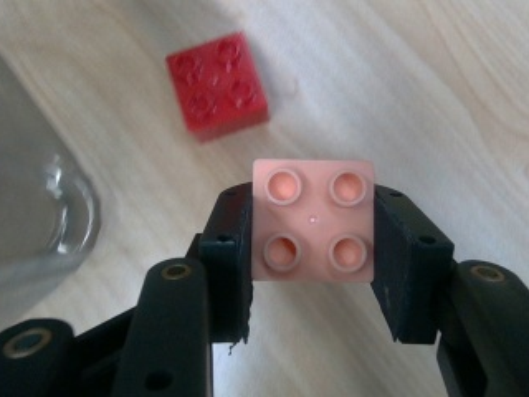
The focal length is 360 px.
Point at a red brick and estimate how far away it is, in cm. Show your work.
Pixel: (219, 81)
Edges: (203, 43), (233, 132)
Apparent size = √((233 − 203)² + (132 − 43)²) = 94 px
Actual size ≈ 3.5 cm
Depth = focal length × actual size ÷ apparent size = 360 × 3.5 ÷ 94 = 13.4 cm
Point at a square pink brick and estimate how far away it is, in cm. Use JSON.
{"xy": [314, 220], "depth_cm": 10.2}
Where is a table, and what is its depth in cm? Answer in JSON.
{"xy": [460, 100], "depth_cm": 14.9}
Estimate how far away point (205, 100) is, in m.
0.133
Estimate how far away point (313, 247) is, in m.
0.101
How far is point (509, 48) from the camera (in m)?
0.150
